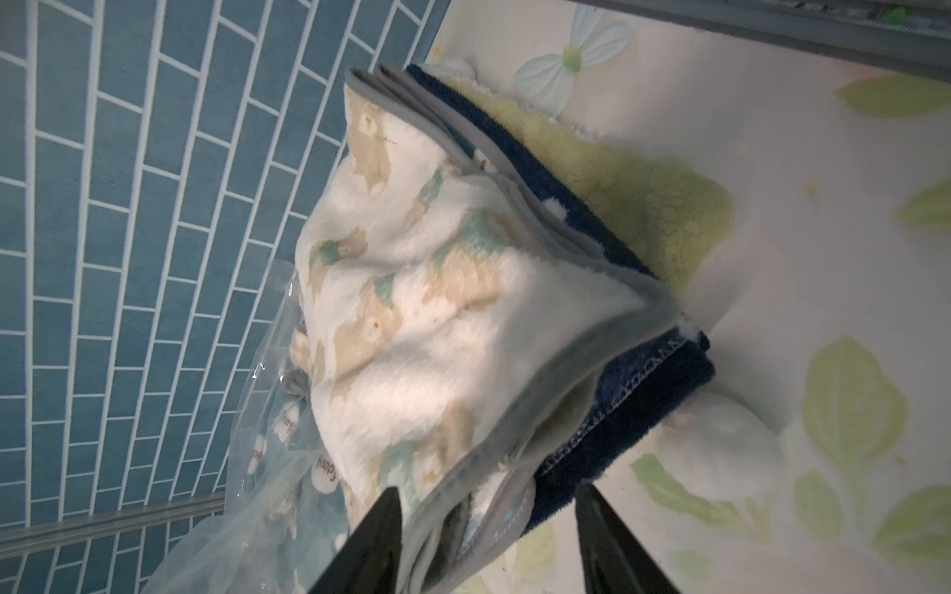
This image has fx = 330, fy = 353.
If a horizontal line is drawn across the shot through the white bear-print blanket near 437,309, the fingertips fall below it.
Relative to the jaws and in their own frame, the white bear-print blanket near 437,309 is 0.022 meters to the left, 0.011 meters up and 0.087 meters forward.
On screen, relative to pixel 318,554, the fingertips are higher.
